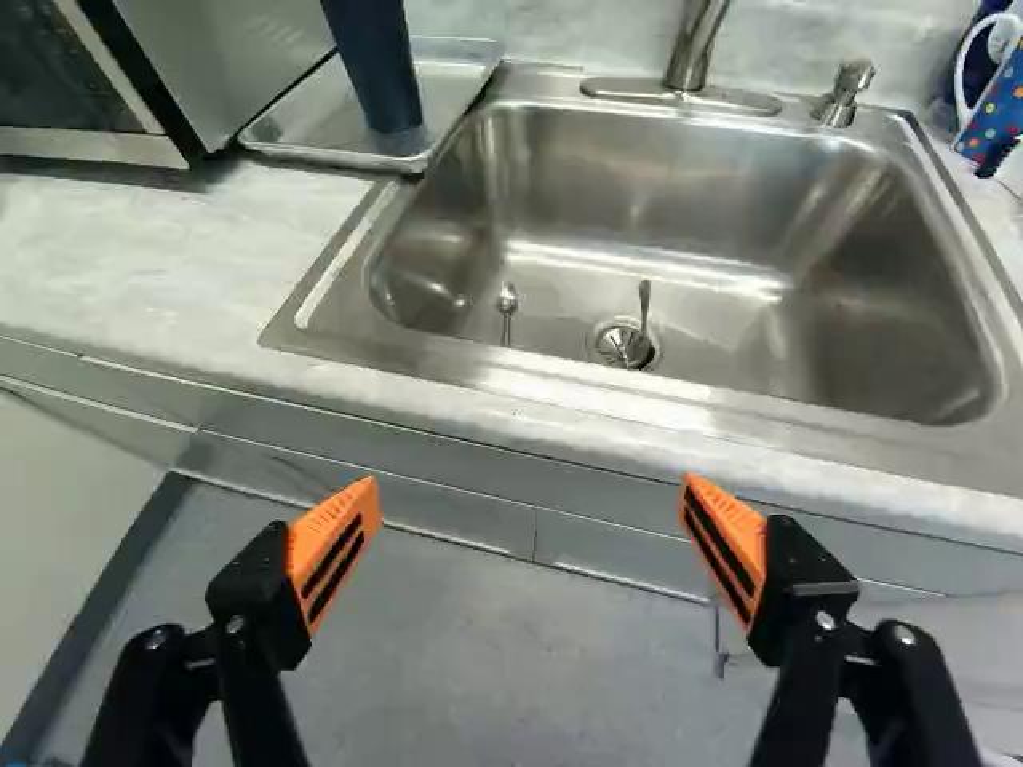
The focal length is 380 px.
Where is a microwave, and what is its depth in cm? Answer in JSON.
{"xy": [112, 80], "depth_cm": 31.5}
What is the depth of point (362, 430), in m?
0.360
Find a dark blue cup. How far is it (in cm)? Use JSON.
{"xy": [371, 27], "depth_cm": 34.4}
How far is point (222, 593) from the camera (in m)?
0.105
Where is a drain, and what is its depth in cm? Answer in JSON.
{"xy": [624, 347], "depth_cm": 54.4}
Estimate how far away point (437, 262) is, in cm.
46.0
